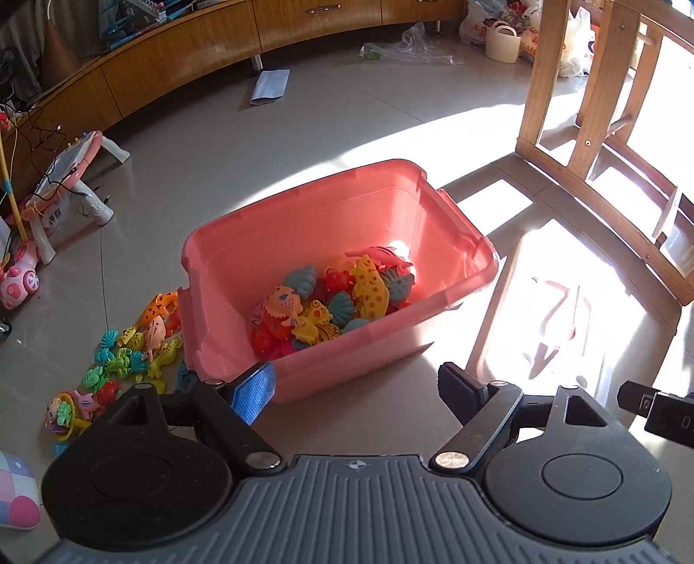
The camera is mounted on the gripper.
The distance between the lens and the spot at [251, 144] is 26.5 inches.
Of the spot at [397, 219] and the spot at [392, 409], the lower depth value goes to the spot at [392, 409].
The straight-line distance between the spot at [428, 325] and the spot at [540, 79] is 20.1 inches.
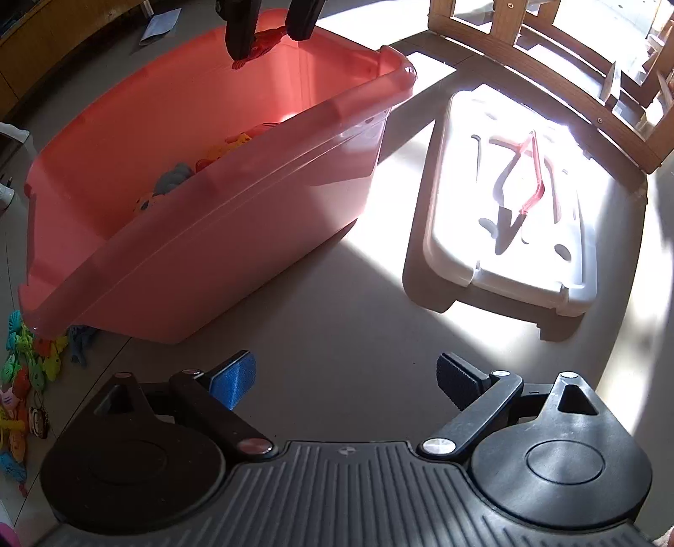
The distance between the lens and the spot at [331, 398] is 9.2 inches.
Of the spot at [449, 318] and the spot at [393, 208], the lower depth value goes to the spot at [449, 318].
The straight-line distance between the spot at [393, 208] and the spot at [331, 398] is 7.2 inches.
